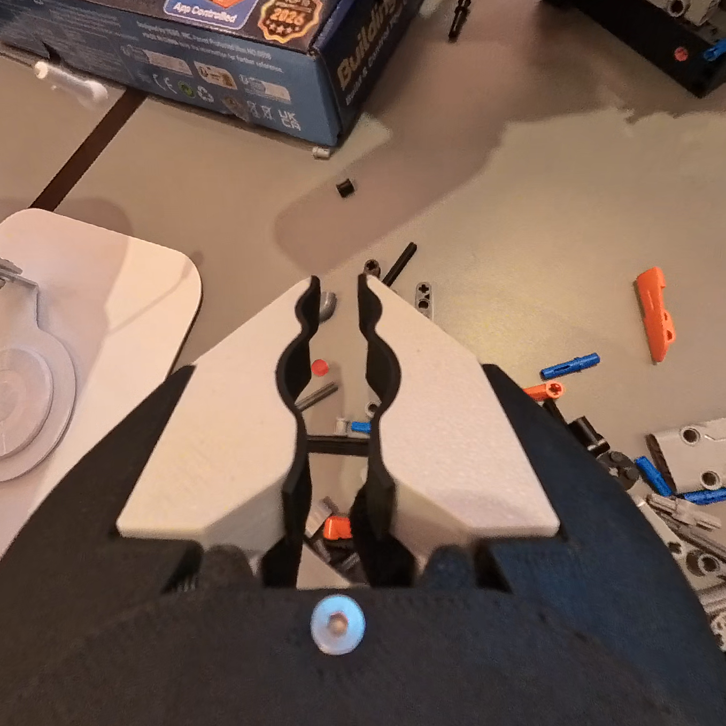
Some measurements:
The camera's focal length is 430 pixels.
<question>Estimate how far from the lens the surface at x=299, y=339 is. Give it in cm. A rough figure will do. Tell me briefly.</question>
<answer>Looking through the camera, the surface at x=299, y=339 is about 10 cm away.</answer>
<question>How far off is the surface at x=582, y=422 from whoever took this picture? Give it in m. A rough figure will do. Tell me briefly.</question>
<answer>The range from the camera to the surface at x=582, y=422 is 0.19 m.</answer>
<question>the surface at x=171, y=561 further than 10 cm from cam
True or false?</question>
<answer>false</answer>
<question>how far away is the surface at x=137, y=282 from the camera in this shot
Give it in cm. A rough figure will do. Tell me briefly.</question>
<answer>The distance between the lens and the surface at x=137, y=282 is 24 cm.</answer>
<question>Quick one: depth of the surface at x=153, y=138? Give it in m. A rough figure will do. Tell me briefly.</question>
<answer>Seen from the camera, the surface at x=153, y=138 lies at a depth of 0.26 m.</answer>
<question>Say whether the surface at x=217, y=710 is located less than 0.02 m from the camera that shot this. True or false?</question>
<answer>false</answer>
